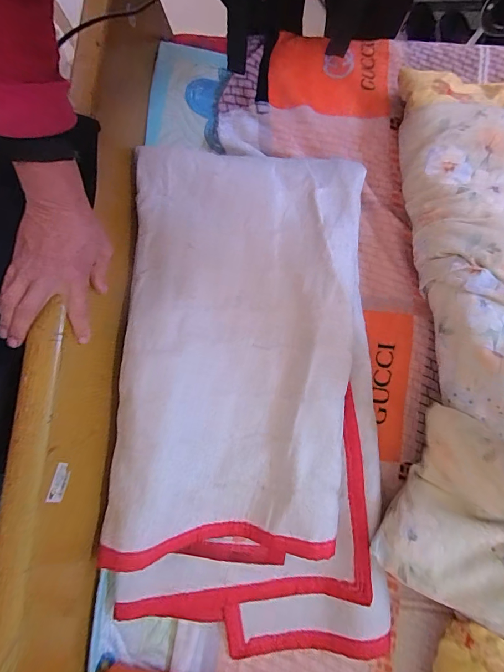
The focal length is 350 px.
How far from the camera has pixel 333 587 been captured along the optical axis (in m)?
0.535

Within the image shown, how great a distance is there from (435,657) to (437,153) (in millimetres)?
725

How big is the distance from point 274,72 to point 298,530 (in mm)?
755

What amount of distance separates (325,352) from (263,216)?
235mm

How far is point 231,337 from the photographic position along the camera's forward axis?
538 mm

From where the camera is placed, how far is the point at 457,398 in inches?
18.80

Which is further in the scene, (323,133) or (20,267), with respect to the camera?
(323,133)

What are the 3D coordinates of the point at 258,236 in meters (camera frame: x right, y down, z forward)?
(0.014, -0.164, 0.542)

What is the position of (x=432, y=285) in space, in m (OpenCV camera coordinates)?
(0.273, -0.078, 0.490)

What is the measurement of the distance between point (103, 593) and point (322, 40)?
98.9cm

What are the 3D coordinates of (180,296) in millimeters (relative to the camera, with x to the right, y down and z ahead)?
(-104, -66, 533)

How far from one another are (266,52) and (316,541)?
2.640 ft

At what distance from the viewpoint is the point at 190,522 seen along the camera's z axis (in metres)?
0.530

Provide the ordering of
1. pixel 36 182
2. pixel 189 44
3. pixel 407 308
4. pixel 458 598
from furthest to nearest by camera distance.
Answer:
pixel 189 44 > pixel 407 308 > pixel 458 598 > pixel 36 182

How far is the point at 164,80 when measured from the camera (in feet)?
1.972

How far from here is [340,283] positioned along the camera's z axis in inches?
19.76

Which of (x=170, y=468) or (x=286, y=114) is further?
(x=286, y=114)

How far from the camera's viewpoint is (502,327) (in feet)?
1.478

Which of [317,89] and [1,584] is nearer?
[1,584]

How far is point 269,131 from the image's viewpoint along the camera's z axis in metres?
0.569

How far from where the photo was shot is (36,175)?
362 millimetres

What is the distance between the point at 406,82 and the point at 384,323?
0.412m

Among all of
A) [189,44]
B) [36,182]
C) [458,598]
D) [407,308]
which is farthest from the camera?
[189,44]
